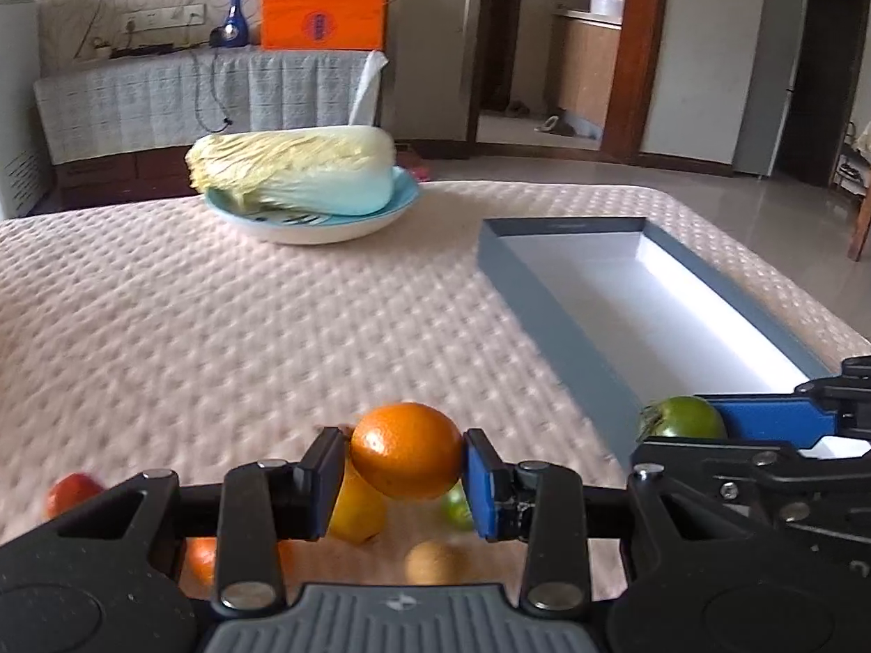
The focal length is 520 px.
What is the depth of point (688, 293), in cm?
39.9
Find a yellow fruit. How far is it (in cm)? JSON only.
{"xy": [360, 506], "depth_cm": 20.1}
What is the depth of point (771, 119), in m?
2.641
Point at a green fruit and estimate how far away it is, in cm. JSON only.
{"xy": [685, 415], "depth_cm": 14.8}
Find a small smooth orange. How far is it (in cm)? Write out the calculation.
Location: (406, 449)
Edges: (350, 451), (460, 451)
Apparent size = 460 − 350 = 110 px
Physical size ≈ 3.1 cm
Depth = focal length × physical size ÷ apparent size = 520 × 3.1 ÷ 110 = 14.7 cm
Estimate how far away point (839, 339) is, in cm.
37.3
